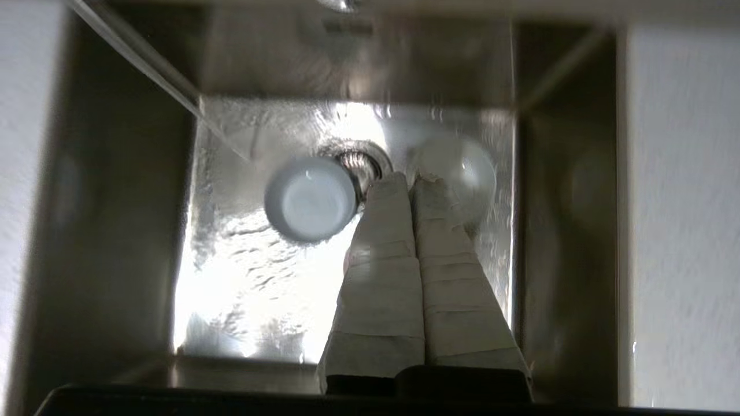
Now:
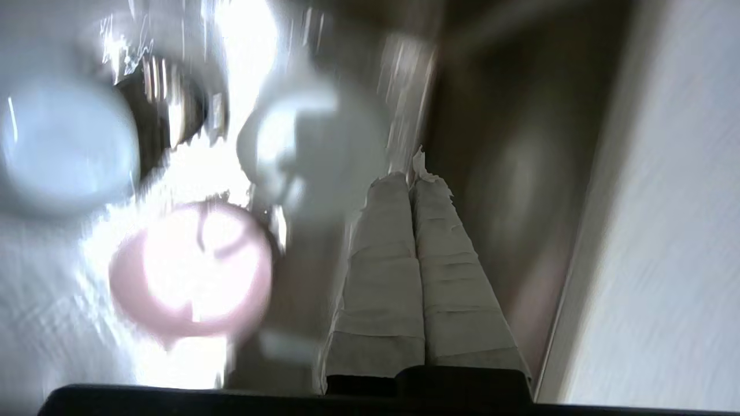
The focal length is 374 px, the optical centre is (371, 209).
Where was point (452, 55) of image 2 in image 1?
[526, 112]
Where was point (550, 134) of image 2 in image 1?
[587, 133]
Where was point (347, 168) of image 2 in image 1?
[469, 196]
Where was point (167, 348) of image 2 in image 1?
hidden
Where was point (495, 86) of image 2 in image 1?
[555, 120]
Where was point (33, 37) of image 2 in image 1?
[296, 150]
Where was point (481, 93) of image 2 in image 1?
[548, 126]
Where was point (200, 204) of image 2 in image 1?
hidden
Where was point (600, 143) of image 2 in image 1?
[610, 127]
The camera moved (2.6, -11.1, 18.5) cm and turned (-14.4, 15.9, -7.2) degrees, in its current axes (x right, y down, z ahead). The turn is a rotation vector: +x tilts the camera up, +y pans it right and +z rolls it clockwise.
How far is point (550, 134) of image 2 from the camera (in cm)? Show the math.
Same point in image 1: (587, 133)
Lens distortion: small
With the camera's turn undone = (587, 133) rotated by (14.4, -15.9, 7.2) degrees = (488, 64)
Disparity in y = 64 − 134 = -70 px
Pixels from centre = 64 − 209 = -145 px
Depth = (focal length × move down − pixels from centre × move ahead) / disparity = (374 × (-11.1) − (-145) × 18.5) / (-70) = (-4151.4 − (-2682.5)) / (-70) = -1468.9 / (-70) = 21.0 cm
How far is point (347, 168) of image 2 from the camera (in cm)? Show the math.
Same point in image 1: (469, 196)
Lens distortion: small
With the camera's turn undone = (469, 196) rotated by (14.4, -15.9, 7.2) degrees = (371, 107)
Disparity in y = 107 − 168 = -61 px
Pixels from centre = 107 − 209 = -102 px
Depth = (focal length × move down − pixels from centre × move ahead) / disparity = (374 × (-11.1) − (-102) × 18.5) / (-61) = (-4151.4 − (-1887)) / (-61) = -2264.4 / (-61) = 37.1 cm
